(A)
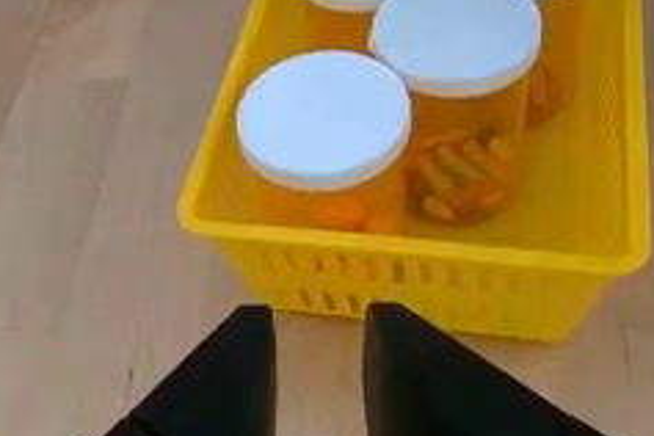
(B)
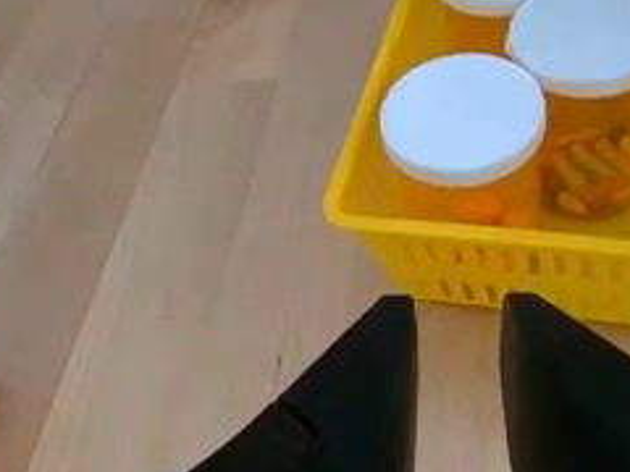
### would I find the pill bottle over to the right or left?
Right.

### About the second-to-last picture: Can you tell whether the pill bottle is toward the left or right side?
Right.

